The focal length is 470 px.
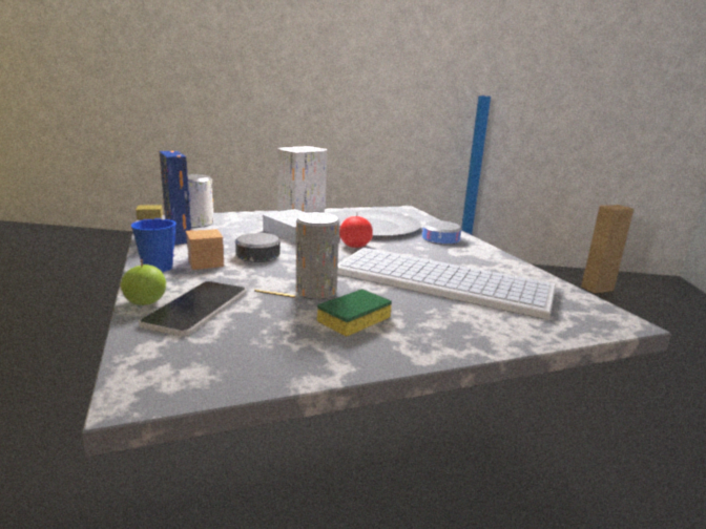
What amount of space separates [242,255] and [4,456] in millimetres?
1307

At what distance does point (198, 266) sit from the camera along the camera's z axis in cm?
82.1

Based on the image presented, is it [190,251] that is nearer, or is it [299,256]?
[299,256]

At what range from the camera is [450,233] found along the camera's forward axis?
102.1 centimetres

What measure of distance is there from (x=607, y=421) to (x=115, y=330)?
188.3cm

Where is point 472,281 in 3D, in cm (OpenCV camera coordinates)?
(19.6, 2.8, 78.3)

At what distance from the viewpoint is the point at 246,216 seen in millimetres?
1186

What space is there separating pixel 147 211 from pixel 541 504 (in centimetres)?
141.0

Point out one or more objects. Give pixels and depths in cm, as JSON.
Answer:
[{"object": "cube", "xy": [205, 249], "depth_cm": 81.7}, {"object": "sponge", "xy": [354, 312], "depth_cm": 62.8}, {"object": "cup", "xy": [156, 242], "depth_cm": 77.4}, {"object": "can", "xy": [441, 232], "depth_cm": 102.0}]

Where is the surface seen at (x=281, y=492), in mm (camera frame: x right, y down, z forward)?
(-221, 699, 1446)

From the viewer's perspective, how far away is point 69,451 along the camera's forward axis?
5.120ft

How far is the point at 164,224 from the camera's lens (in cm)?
82.4

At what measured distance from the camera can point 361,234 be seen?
948 mm

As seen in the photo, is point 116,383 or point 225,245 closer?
point 116,383

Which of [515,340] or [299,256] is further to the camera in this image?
[299,256]

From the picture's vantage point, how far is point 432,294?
76.4 centimetres

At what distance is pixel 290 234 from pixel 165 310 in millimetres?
389

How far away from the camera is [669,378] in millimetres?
2182
